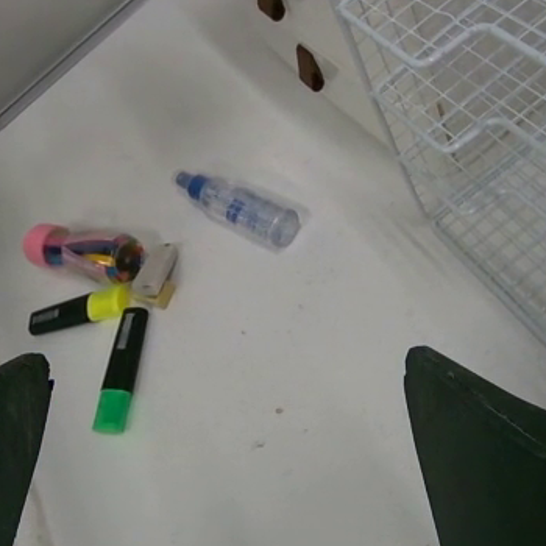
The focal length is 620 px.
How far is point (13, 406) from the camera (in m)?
0.13
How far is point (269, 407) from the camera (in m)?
0.43
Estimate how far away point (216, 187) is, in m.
0.52
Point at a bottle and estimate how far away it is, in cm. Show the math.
Location: (233, 205)
Opposite edges: (227, 224), (244, 187)
Apparent span = √((244 − 227)² + (224 − 187)²) = 41 px
Real span ≈ 3.4 cm
Depth = focal length × real span ÷ apparent span = 620 × 3.4 ÷ 41 = 51.4 cm
